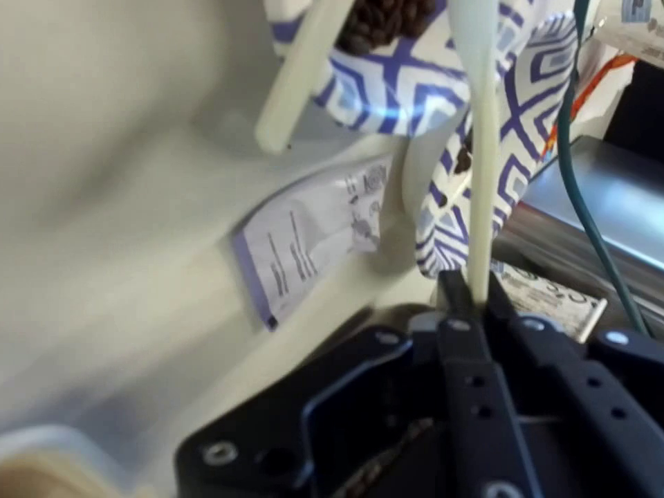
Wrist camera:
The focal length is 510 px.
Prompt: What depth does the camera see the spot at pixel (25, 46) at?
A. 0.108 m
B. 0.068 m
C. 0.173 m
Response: A

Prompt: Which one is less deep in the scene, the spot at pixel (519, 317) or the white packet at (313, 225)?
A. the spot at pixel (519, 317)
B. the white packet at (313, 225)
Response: A

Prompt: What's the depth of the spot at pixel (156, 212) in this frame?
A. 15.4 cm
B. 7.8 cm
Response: A

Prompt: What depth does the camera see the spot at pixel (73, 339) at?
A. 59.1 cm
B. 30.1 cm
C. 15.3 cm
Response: C

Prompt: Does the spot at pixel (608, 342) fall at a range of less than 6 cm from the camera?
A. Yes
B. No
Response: B

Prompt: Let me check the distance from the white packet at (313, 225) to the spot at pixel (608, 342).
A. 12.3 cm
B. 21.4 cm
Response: A

